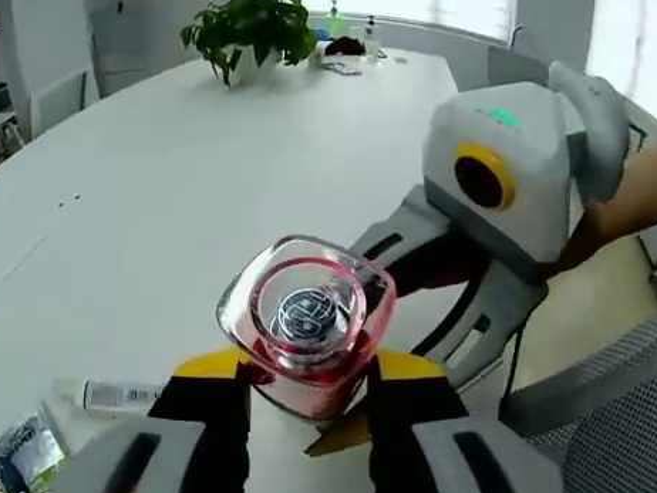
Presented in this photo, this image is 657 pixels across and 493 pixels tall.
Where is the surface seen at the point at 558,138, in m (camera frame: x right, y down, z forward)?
(0.077, -0.032, 0.073)

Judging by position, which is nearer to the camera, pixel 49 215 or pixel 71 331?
pixel 71 331

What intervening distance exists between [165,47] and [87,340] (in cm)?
300.9

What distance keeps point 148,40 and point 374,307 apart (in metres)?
3.304

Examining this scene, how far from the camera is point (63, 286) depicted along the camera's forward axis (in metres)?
0.245

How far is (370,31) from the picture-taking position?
124.8cm

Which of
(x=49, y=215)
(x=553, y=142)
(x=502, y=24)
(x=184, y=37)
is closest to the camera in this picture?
(x=553, y=142)

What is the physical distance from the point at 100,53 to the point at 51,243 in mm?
3638

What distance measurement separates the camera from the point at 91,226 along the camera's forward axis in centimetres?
31.6

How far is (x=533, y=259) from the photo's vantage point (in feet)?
0.326

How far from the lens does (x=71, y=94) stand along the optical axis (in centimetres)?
75.3

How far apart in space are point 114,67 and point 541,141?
150.62 inches

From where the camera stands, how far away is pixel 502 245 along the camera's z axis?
11.3cm

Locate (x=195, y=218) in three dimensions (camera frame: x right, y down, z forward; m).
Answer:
(-0.162, -0.033, 0.341)

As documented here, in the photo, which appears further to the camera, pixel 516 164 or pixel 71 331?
pixel 71 331

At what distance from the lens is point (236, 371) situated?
94 millimetres

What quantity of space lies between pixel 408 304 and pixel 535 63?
1.736 m

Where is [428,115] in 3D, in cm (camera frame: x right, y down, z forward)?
(23.7, -29.4, 61.8)

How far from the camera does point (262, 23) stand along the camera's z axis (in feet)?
1.939

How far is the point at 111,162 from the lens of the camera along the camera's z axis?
43.4 cm

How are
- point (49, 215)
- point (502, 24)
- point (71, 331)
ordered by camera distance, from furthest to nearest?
point (502, 24)
point (49, 215)
point (71, 331)

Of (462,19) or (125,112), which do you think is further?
(462,19)

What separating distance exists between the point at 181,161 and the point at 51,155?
1.409ft
